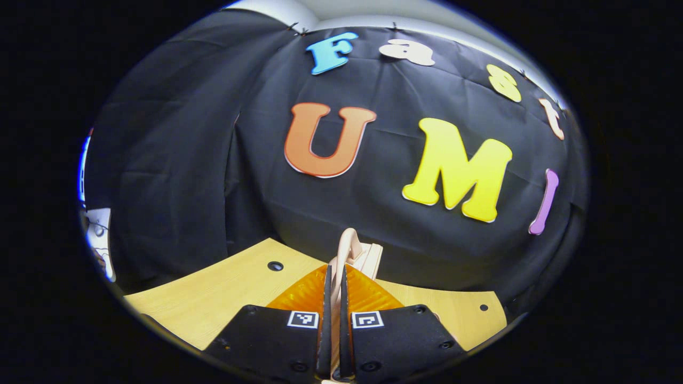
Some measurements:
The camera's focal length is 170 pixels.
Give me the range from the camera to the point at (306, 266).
about 50.8 cm
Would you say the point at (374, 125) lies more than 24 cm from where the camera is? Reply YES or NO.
YES
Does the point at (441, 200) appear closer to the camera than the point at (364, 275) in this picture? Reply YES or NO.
NO
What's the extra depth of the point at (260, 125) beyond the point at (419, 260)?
about 10.6 cm
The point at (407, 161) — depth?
about 45.1 cm
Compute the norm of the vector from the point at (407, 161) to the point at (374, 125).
about 16.3 cm
